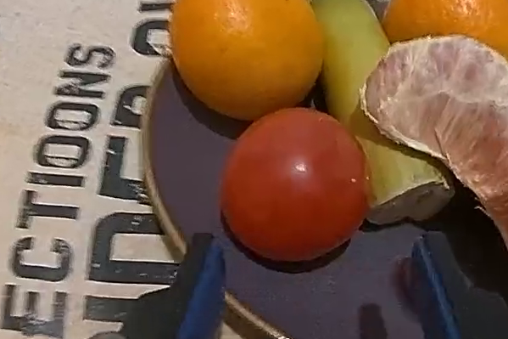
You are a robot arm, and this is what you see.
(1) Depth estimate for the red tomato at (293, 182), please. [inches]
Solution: The red tomato at (293, 182) sits about 5.9 in away.
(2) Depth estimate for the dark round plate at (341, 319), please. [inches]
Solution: The dark round plate at (341, 319) sits about 6.2 in away.
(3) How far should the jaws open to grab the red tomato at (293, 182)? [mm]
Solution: Somewhere near 44 mm.
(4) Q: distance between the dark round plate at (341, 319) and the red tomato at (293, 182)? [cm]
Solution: Straight line: 4.9 cm.
